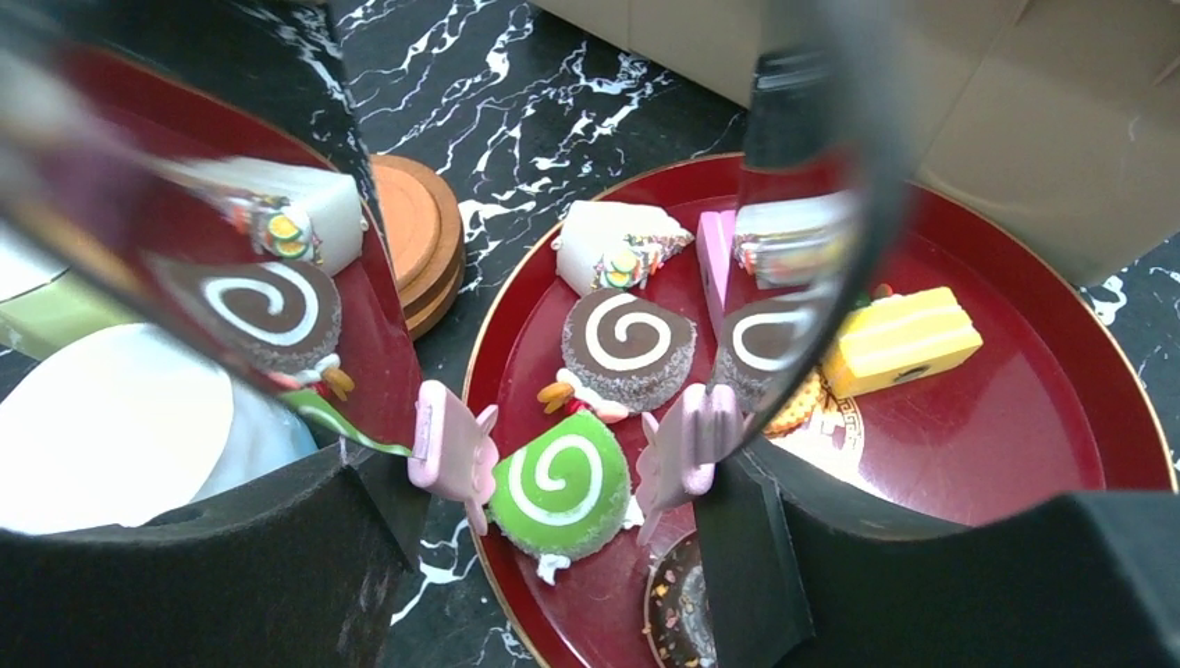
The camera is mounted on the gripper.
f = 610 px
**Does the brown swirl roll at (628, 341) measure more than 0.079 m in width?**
No

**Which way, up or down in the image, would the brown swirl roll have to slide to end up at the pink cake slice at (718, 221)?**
up

